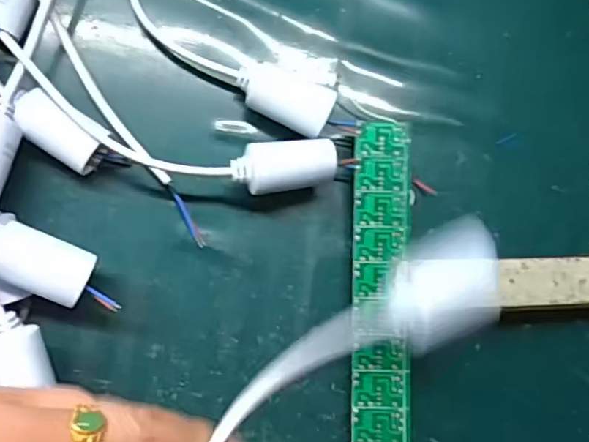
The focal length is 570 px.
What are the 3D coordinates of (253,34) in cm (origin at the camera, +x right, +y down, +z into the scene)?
(-2.3, -10.5, 31.9)

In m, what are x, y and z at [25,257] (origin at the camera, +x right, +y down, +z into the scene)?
(-0.124, 0.017, 0.259)

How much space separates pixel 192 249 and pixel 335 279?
8.1cm

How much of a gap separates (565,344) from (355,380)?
0.132m

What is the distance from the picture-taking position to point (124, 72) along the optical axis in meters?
0.303

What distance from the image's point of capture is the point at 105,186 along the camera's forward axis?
300 millimetres

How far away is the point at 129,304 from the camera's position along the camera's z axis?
302 millimetres

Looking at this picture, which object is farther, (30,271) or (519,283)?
(519,283)

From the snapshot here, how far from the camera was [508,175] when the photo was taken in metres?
0.342

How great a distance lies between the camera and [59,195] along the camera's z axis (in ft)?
0.976

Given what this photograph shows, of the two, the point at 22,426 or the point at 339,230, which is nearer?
the point at 22,426

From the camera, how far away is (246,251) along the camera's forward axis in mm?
312

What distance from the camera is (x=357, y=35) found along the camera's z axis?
33.0 centimetres

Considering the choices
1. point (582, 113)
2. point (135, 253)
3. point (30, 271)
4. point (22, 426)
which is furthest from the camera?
point (582, 113)

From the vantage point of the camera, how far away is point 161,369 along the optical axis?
0.992 ft

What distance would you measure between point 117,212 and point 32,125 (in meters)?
0.060

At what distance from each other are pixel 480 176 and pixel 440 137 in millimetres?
33

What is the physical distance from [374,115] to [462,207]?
0.242 ft

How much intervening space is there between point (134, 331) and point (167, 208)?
6.8 cm

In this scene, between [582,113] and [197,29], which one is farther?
[582,113]

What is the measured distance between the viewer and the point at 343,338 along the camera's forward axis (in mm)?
221

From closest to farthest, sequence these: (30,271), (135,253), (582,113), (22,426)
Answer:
1. (22,426)
2. (30,271)
3. (135,253)
4. (582,113)

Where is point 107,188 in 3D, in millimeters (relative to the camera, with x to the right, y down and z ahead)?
(-99, -17, 300)
